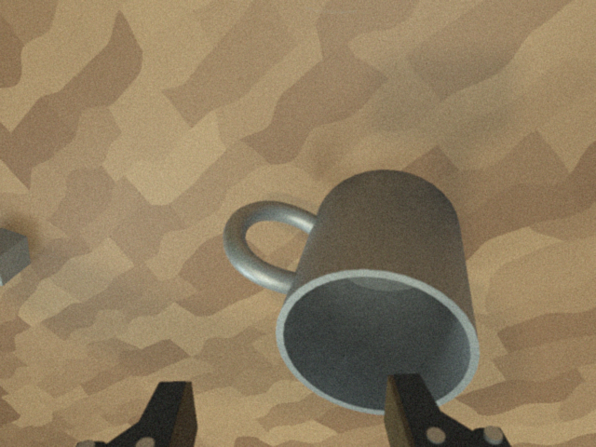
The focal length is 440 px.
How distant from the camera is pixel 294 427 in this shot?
348mm

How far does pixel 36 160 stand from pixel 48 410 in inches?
10.83

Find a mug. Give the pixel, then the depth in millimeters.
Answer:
(369, 313), 238 millimeters

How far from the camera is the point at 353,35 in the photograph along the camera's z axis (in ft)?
0.628

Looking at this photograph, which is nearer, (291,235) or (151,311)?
(291,235)

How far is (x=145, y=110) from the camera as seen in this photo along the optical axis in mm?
232

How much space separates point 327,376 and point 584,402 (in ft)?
0.593

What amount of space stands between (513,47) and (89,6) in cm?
19.1

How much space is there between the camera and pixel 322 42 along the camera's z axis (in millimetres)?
196

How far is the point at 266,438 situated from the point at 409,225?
0.265 meters

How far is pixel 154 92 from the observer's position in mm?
226

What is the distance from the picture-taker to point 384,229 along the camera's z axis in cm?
17.2

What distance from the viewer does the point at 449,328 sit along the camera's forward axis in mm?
199

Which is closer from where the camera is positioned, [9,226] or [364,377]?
[364,377]

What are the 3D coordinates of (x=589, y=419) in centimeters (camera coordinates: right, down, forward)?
(18.1, 12.2, 27.5)

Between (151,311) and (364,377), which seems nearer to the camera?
(364,377)

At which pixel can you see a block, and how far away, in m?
[12, 254], 0.294 m

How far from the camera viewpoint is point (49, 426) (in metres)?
0.435

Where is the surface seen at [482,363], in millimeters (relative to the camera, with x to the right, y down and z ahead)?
(113, 86, 271)
